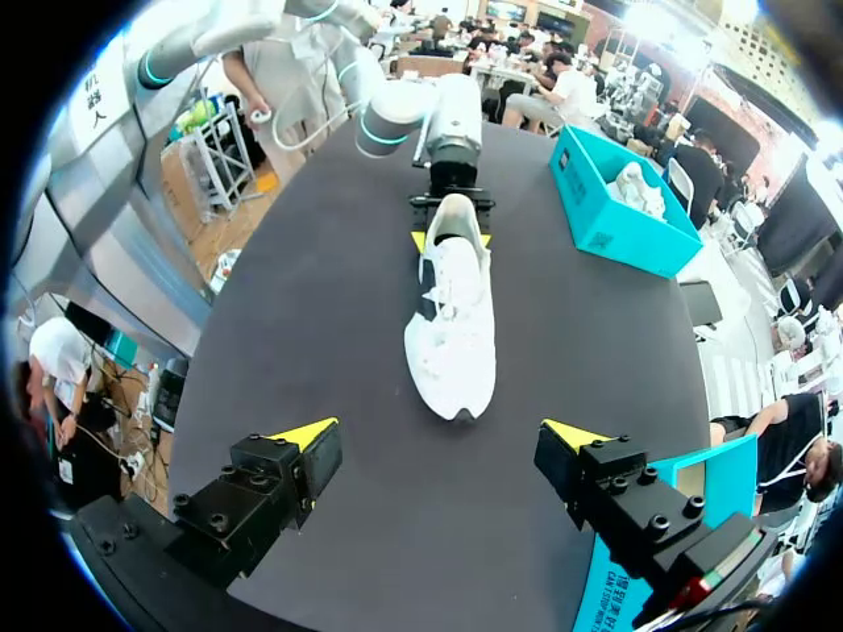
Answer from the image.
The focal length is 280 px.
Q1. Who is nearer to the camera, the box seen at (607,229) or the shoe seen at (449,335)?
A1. the shoe

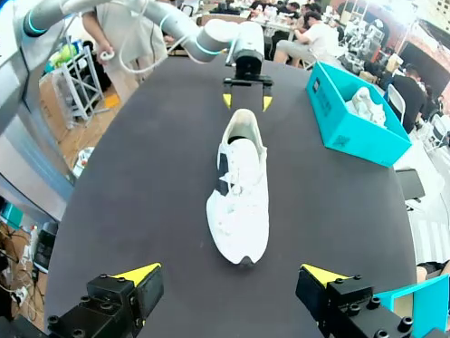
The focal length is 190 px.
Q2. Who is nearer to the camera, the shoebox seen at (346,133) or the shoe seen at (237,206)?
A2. the shoe

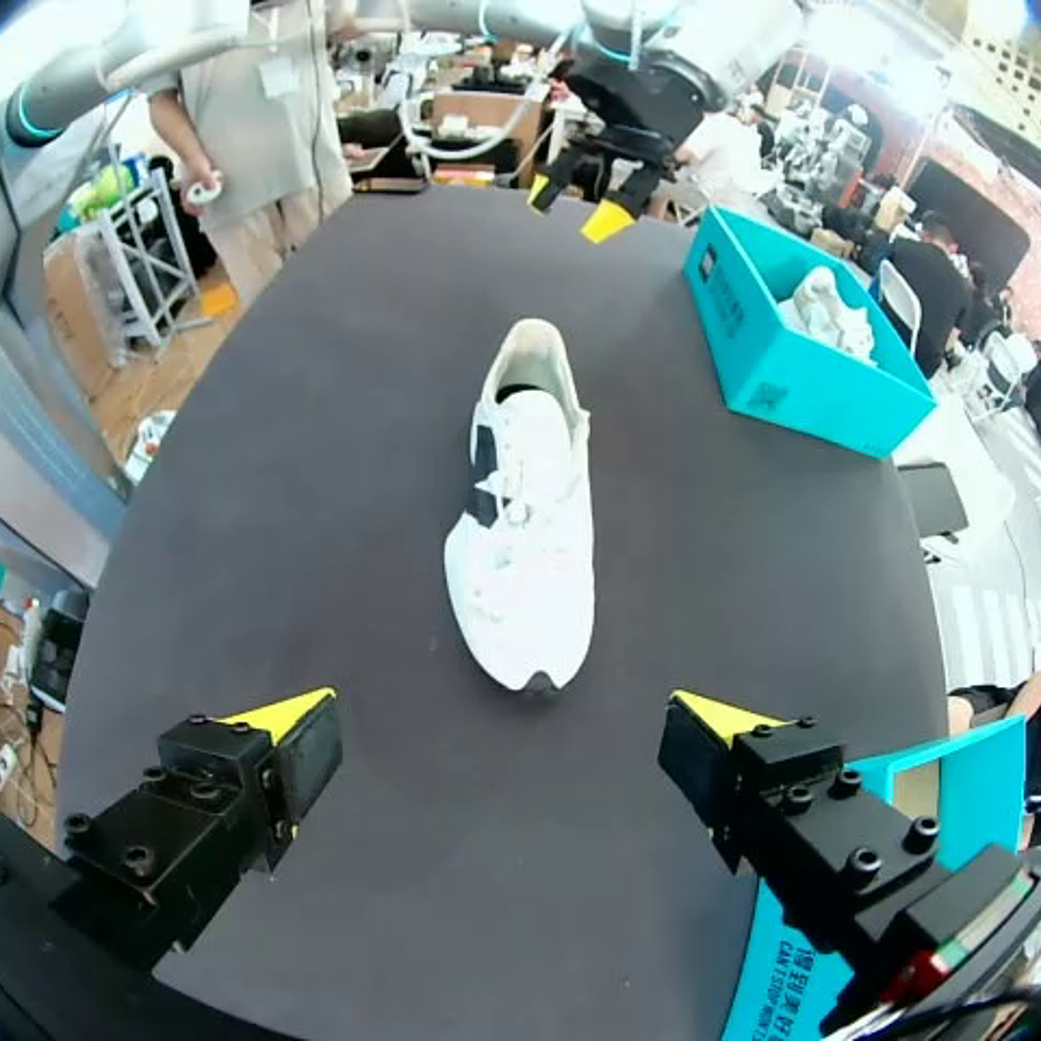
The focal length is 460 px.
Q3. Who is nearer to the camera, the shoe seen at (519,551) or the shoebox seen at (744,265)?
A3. the shoe

